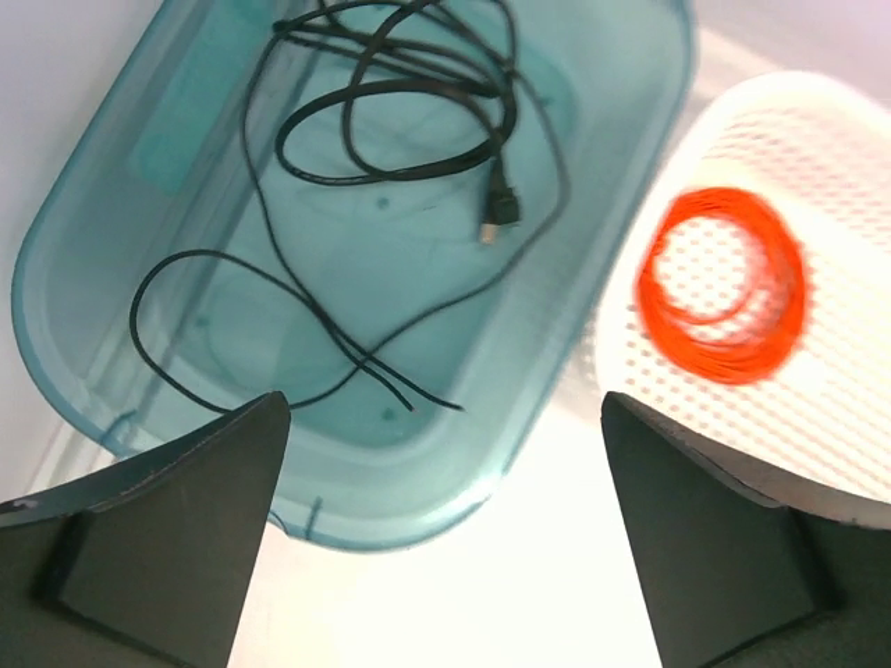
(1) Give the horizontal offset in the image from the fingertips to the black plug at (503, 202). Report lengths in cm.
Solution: It's 3.5 cm right.
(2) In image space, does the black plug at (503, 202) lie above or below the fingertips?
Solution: In the image, the black plug at (503, 202) is above the fingertips.
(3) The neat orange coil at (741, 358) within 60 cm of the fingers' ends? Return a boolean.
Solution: True
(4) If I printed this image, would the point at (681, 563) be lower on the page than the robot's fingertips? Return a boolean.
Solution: True.
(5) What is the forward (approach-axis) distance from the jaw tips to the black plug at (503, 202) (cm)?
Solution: 20.3 cm ahead.
